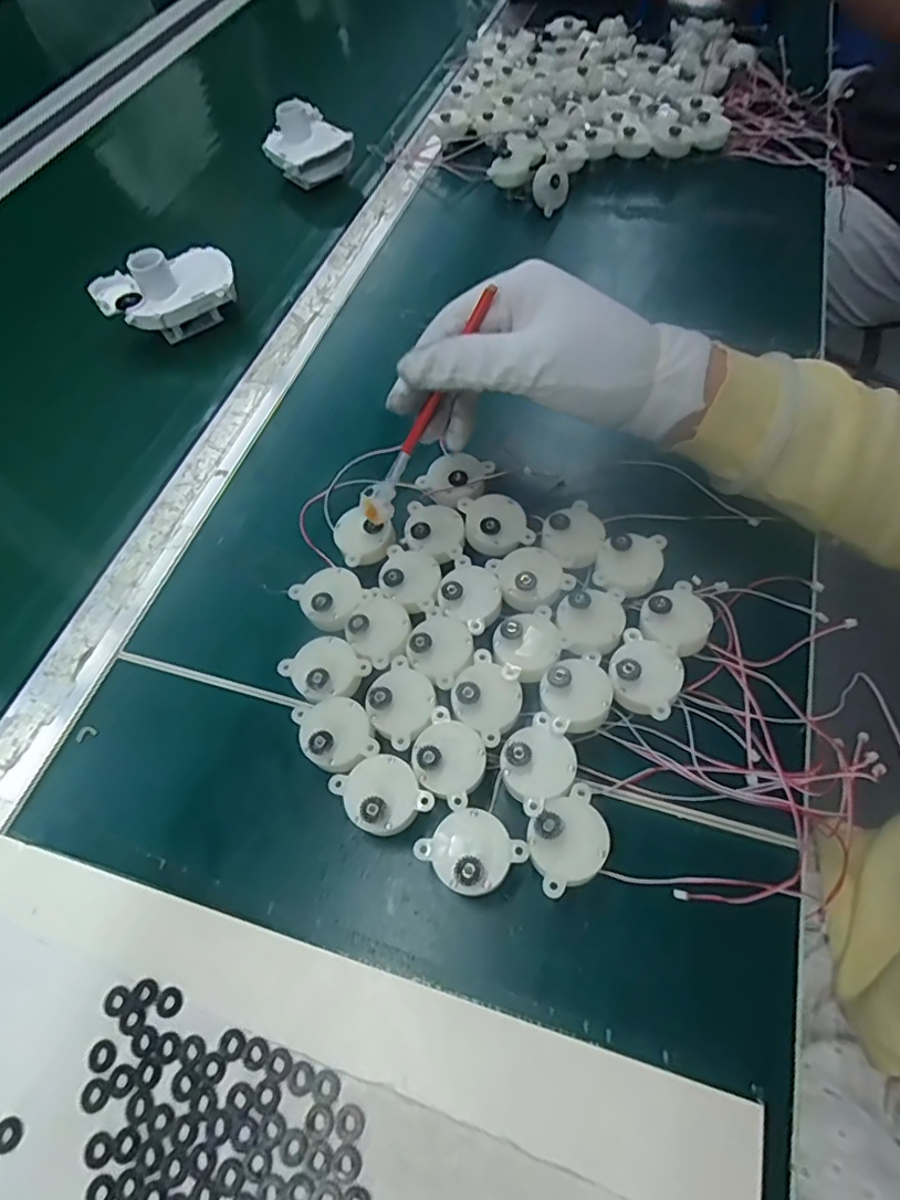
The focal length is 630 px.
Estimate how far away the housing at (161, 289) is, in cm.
48.9
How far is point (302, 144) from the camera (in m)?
0.564
